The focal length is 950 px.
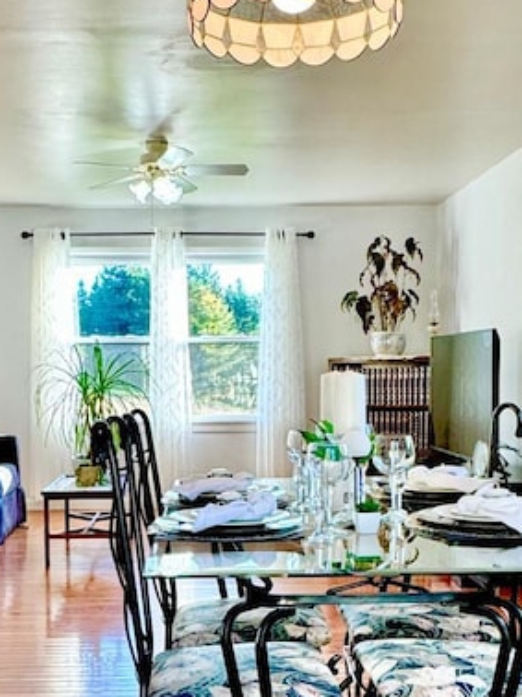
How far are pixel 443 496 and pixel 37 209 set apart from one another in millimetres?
5687

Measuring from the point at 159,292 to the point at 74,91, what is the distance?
3179 millimetres

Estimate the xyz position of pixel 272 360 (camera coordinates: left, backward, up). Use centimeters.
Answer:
(-8, -771, -11)

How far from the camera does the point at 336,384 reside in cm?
259

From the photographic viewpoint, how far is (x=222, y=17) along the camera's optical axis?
8.69ft

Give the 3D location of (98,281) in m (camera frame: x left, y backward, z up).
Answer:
(1.34, -7.83, 0.54)

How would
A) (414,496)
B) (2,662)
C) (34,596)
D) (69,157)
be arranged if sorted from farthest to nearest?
(69,157), (34,596), (2,662), (414,496)

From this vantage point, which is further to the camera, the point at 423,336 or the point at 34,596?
the point at 423,336

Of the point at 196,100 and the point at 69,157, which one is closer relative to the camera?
the point at 196,100

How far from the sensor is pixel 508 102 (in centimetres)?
496

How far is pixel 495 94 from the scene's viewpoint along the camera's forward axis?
482 centimetres

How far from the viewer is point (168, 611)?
2.65 metres

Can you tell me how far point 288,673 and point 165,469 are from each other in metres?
5.72

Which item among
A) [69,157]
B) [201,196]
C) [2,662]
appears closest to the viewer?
[2,662]

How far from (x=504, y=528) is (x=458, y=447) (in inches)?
155

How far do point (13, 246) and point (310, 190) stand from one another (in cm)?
243

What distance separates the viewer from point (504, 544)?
212 cm

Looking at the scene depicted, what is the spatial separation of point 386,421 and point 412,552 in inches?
207

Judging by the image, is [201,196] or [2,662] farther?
[201,196]

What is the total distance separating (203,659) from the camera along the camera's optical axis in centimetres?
206

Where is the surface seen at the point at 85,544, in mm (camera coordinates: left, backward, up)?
(1179, -6197, -1324)

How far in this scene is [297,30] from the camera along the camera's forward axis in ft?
8.90

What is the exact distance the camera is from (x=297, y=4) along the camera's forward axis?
7.54ft
